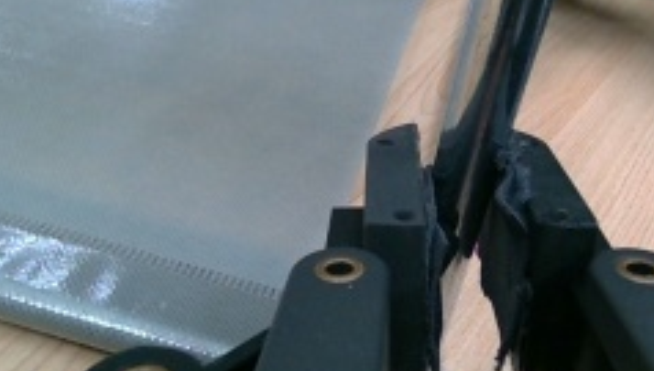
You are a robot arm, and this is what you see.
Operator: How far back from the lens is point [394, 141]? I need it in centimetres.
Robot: ~10.1cm.
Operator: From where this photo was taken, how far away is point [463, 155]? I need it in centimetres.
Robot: ~9.2cm.
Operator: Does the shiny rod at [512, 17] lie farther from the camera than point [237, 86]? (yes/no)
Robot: No.
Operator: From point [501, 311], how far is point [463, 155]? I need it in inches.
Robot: ~1.0in.
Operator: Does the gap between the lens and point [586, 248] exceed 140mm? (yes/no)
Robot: No.
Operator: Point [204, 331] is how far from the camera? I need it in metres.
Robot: ~0.159m.
